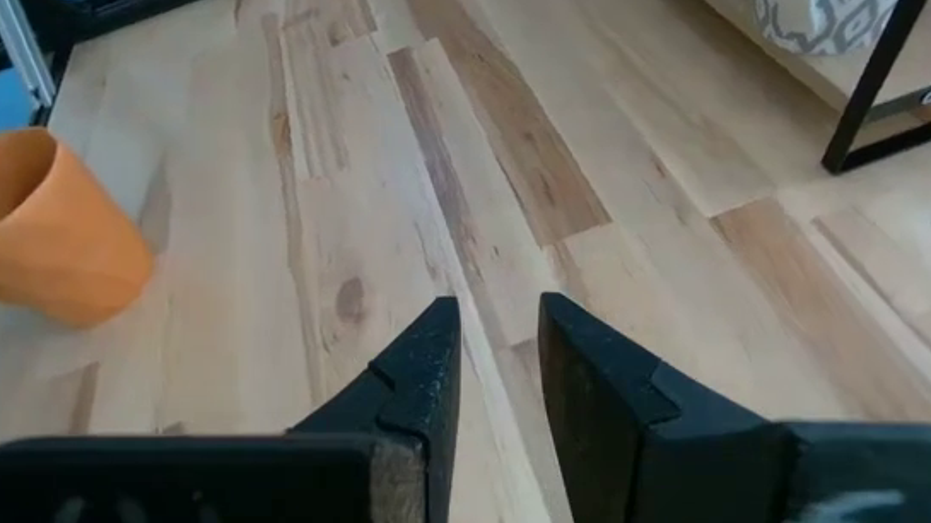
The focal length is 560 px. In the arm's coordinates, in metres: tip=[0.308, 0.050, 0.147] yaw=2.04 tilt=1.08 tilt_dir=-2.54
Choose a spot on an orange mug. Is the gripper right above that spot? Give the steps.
Orange mug: pixel (12, 219)
Where the gripper would land: (565, 511)
Error right in the image ≈ -0.244 m
Error up in the image ≈ 0.120 m
Image right, in the arm's axes = (cos(yaw), sin(yaw)) = (cos(2.04), sin(2.04)) = (-0.452, 0.892)
Image up, in the arm's axes = (-sin(yaw), cos(yaw)) = (-0.892, -0.452)
Move = error right * image right + error up * image up = -0.244 * (-0.452, 0.892) + 0.120 * (-0.892, -0.452) = (0.003, -0.272) m
New position = tip + move = (0.308, 0.050) + (0.003, -0.272) = (0.311, -0.222) m
Distance to move = sqrt(0.003^2 + (-0.272)^2) = 0.272 m
Lined up (within 0.02 m)? 0.272 >= 0.02, so no
